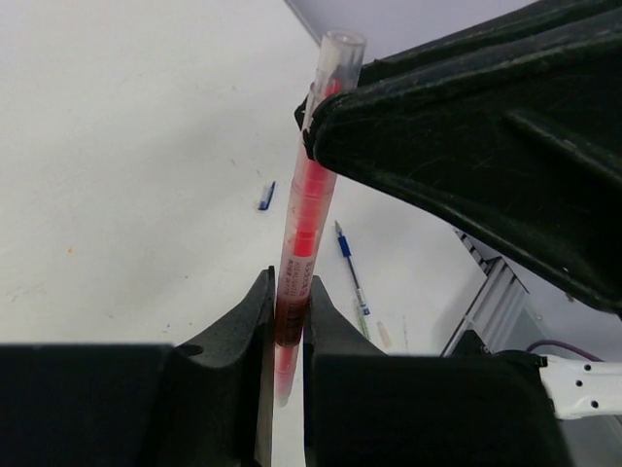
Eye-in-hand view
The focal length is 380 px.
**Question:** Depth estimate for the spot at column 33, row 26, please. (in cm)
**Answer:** 42.3 centimeters

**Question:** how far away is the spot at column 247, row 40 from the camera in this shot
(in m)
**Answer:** 0.583 meters

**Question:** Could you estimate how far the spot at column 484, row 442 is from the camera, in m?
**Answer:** 0.030 meters

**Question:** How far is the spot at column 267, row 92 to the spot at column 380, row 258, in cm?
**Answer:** 30.0 centimeters

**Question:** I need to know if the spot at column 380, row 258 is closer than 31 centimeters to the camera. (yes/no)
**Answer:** no

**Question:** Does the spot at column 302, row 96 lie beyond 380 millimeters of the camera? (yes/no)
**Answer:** yes

